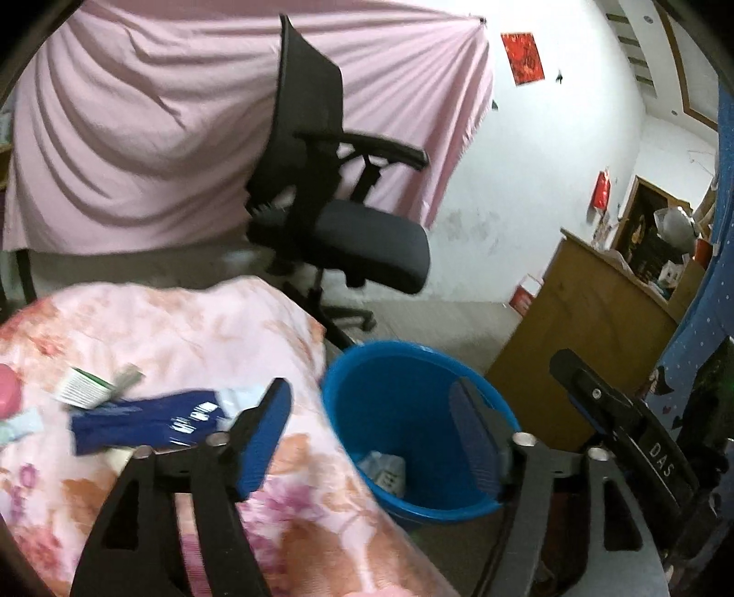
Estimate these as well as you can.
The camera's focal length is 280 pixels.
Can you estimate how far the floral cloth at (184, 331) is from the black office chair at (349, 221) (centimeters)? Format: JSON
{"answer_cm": 51.6}
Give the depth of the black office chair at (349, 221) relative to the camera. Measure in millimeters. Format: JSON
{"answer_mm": 656}
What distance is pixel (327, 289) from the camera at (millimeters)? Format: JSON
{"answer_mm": 1271}
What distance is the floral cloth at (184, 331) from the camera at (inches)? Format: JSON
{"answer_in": 8.3}
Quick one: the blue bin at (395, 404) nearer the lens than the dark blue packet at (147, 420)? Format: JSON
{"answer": false}
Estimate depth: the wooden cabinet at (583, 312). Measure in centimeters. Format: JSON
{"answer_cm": 55.7}
